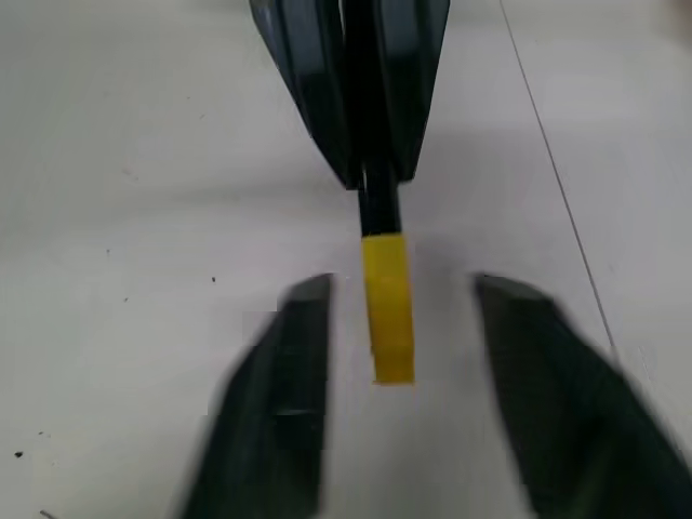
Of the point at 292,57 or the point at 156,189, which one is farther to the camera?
the point at 156,189

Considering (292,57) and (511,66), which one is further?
(511,66)

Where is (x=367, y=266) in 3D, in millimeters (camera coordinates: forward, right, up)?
(95, 6, -2)

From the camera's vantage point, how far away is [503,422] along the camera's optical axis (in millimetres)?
88

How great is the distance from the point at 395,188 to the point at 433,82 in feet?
0.08

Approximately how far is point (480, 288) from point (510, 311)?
0.02m

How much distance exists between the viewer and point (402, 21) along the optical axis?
7.6cm

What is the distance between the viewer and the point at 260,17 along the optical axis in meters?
0.08

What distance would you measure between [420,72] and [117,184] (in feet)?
0.40

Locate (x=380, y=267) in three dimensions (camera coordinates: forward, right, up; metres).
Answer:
(0.094, 0.009, -0.002)

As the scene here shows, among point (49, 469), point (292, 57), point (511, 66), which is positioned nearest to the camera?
point (292, 57)

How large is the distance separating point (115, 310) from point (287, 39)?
0.11 metres

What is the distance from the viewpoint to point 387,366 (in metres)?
0.10

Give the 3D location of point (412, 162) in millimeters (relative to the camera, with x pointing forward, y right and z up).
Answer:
(96, 16, 22)

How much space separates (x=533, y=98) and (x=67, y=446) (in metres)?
0.26

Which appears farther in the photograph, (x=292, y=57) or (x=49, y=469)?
(x=49, y=469)

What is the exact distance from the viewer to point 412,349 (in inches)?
3.75

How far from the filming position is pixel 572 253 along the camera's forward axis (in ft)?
0.69

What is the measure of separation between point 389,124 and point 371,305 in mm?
38

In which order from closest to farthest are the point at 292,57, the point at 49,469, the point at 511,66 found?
the point at 292,57
the point at 49,469
the point at 511,66

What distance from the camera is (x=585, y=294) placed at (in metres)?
0.20

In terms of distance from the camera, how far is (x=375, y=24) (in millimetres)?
77

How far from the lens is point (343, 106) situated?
0.274 feet
